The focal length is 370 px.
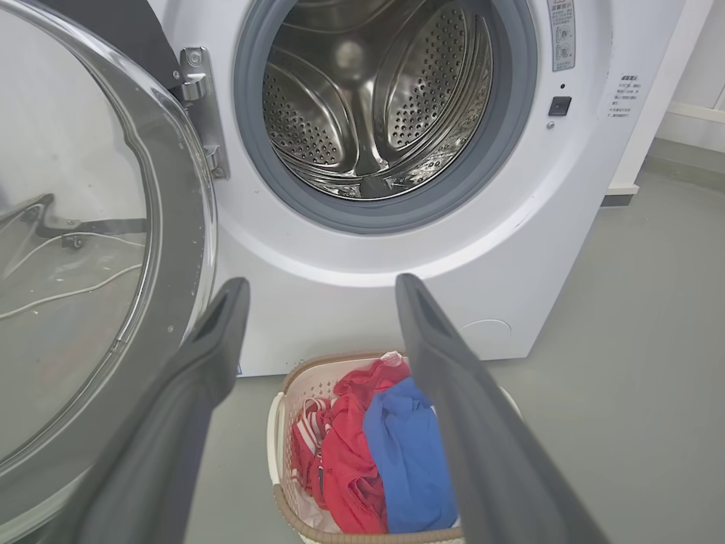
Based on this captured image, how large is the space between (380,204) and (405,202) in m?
0.035

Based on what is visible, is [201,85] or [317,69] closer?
[201,85]

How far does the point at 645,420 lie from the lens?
663mm

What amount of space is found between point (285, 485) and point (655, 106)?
1.348 meters

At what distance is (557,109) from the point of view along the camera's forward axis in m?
0.445

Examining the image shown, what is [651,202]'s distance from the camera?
1.302 meters

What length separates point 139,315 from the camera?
1.058 feet

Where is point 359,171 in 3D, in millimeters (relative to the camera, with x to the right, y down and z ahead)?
(-11, -233, 859)

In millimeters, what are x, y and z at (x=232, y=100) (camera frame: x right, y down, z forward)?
(-143, -189, 392)

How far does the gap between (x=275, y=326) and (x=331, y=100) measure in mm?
478

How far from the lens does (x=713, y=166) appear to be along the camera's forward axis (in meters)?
1.491

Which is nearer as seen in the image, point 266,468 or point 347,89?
point 266,468

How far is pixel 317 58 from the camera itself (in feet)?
2.304

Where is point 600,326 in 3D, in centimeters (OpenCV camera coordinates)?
(51.7, 12.0, 83.3)

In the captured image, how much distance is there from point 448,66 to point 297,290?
571 mm

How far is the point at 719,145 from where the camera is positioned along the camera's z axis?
1588 mm

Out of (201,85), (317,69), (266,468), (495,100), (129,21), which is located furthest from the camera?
(317,69)

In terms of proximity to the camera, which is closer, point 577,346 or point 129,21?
point 129,21

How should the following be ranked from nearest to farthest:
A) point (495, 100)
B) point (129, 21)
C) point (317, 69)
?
point (129, 21) → point (495, 100) → point (317, 69)

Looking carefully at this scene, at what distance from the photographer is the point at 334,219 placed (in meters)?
0.501

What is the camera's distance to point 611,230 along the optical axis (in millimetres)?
1147

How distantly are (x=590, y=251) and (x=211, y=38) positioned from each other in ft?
3.495

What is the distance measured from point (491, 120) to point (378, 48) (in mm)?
379
